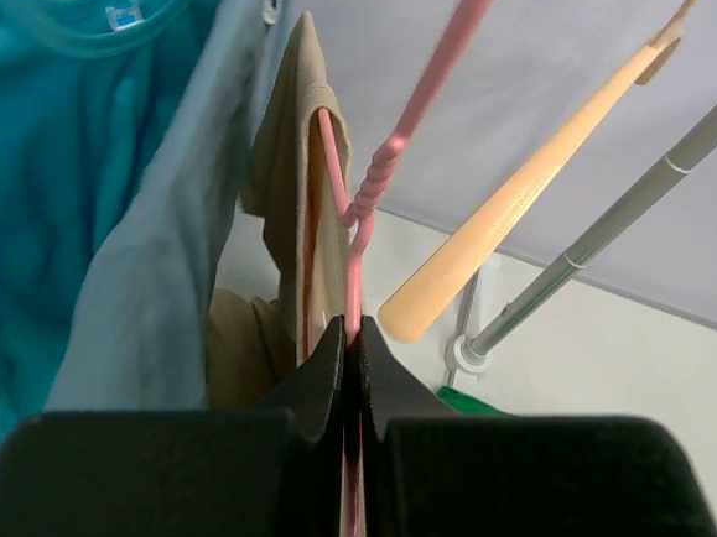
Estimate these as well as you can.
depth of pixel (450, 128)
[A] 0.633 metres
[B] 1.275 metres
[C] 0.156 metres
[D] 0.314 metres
[A]
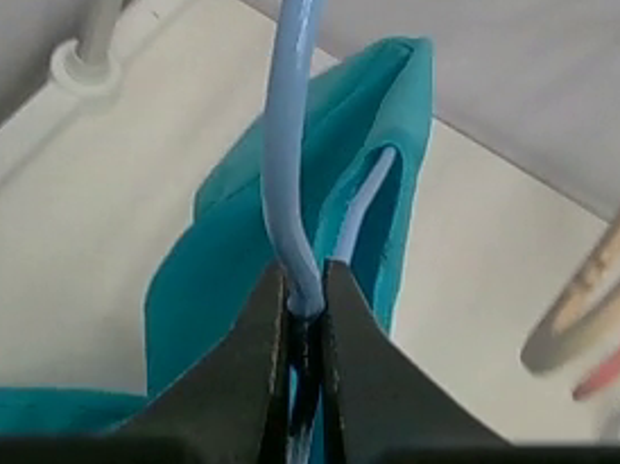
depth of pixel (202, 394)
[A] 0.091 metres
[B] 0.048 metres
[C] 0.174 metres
[A]
